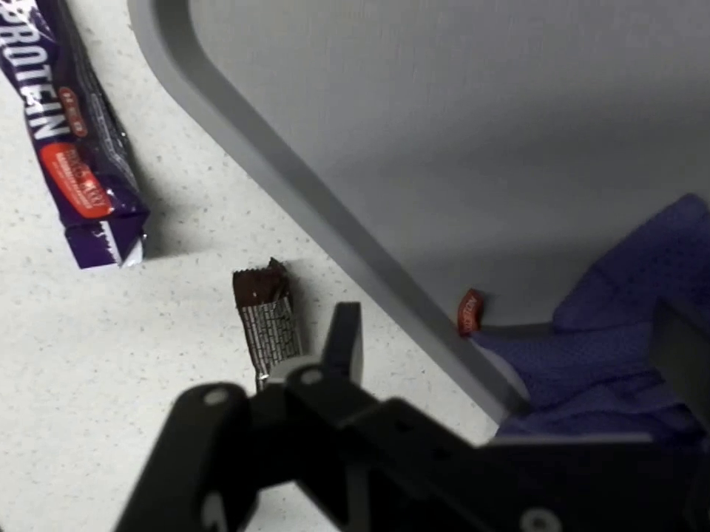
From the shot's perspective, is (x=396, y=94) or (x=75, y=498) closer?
(x=396, y=94)

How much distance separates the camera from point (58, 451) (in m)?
0.382

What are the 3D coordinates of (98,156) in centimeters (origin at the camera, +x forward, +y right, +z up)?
(26.4, -11.8, 5.1)

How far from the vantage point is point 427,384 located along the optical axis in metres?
0.342

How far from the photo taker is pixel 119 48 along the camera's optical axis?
0.260 metres

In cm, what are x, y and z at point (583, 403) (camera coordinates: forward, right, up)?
(27.0, 11.8, -7.1)

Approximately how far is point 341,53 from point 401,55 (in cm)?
2.8

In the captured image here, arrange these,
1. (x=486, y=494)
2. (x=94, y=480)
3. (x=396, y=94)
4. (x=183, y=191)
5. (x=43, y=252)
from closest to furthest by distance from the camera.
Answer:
(x=486, y=494), (x=396, y=94), (x=183, y=191), (x=43, y=252), (x=94, y=480)

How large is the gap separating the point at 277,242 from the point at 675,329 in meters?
0.210

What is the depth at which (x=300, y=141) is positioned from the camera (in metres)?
0.272

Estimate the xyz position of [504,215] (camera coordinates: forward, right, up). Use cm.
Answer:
(28.2, 8.0, 2.7)

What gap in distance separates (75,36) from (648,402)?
31.9 centimetres

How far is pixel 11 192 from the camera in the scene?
0.297 m

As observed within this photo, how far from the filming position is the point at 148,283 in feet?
1.043

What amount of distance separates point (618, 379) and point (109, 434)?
0.319 m

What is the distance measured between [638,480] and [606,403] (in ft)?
0.671

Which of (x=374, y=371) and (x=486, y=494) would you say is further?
(x=374, y=371)

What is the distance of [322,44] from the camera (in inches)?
9.87

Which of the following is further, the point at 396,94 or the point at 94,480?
the point at 94,480

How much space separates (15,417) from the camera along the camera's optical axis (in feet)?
1.212

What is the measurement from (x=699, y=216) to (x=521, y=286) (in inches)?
3.86

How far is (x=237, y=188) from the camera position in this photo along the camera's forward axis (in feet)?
0.946

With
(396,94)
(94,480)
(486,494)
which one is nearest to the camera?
(486,494)
